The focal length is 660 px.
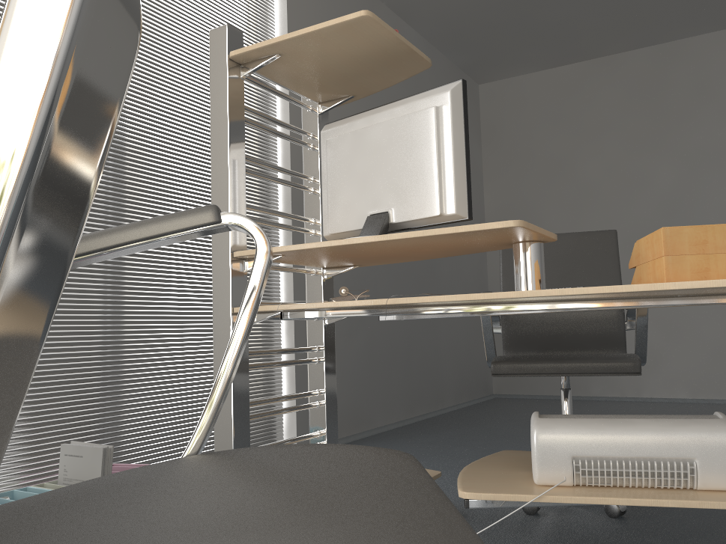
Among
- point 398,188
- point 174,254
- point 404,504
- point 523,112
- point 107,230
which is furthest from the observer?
point 523,112

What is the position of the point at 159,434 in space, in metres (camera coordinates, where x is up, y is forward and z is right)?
(-0.69, 2.80, -0.86)

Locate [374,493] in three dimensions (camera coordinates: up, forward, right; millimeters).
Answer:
(-149, 447, 8)

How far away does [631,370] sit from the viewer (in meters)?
2.17

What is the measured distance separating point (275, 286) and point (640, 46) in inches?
159

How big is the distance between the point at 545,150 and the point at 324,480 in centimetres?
598

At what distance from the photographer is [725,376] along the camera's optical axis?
5246mm

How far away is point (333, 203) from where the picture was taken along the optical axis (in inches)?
78.2

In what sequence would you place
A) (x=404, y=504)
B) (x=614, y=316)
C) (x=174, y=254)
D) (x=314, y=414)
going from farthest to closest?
1. (x=174, y=254)
2. (x=614, y=316)
3. (x=314, y=414)
4. (x=404, y=504)

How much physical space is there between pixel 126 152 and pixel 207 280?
0.69 m

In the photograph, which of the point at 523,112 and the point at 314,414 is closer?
the point at 314,414

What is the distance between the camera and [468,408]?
5.40 meters

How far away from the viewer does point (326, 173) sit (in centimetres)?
204

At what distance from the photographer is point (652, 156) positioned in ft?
18.4

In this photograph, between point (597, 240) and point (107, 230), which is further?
point (597, 240)

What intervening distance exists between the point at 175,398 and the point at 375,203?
153 cm

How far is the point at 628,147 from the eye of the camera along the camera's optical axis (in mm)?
5719

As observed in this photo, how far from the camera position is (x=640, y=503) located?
141 cm

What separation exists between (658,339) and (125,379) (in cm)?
443

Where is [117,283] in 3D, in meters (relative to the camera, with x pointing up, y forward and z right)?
(-0.05, 2.67, -0.99)

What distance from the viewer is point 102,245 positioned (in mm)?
655

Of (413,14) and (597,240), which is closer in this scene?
(597,240)

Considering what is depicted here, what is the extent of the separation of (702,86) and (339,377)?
3921mm
